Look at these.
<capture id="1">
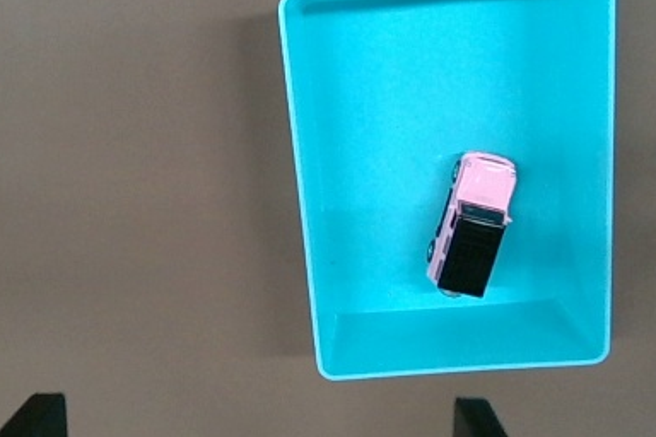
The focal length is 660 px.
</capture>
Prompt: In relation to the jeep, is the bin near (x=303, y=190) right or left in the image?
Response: left

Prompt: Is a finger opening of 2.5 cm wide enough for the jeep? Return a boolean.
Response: False

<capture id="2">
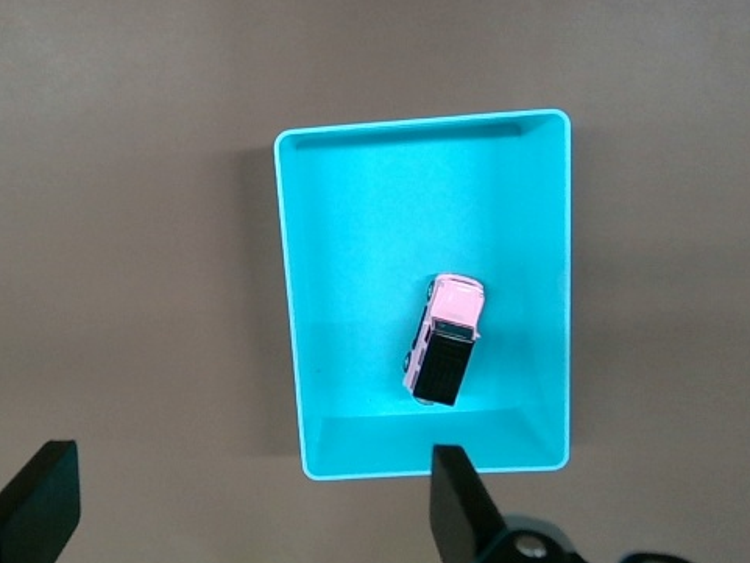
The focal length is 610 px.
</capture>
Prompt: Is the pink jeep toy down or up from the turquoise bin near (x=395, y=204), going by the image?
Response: down

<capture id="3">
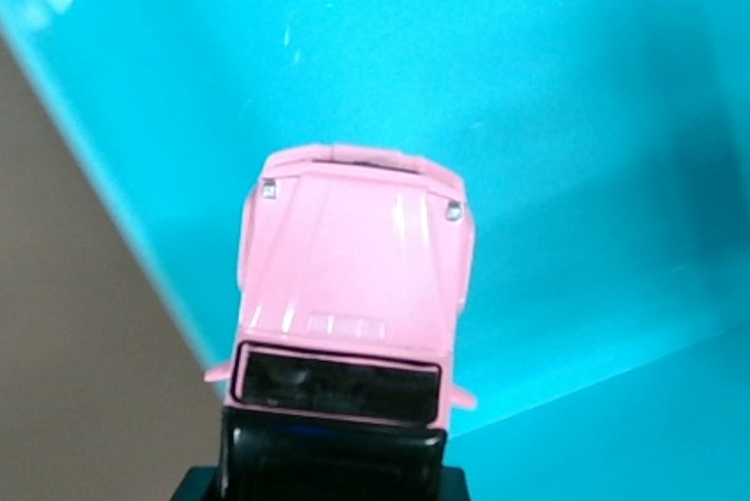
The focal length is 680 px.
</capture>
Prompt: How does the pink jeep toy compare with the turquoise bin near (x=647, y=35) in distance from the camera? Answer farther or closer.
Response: closer

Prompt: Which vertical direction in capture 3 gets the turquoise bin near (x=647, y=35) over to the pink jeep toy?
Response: down

